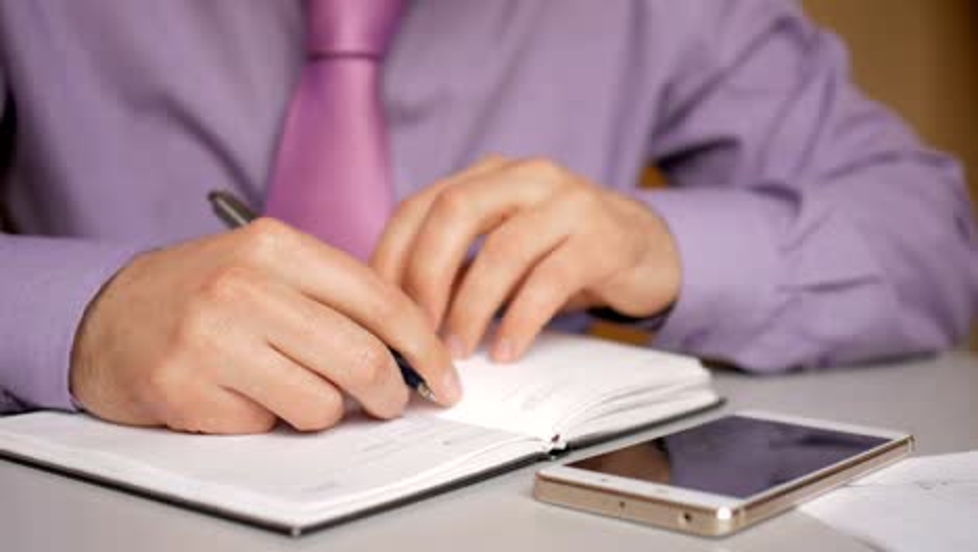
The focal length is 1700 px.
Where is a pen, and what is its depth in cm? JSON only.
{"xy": [245, 216], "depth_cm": 66.7}
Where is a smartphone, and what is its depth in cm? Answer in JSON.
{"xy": [722, 471], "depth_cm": 50.5}
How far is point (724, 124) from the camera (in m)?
0.89
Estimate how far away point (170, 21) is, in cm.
77.0
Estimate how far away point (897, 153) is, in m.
0.86
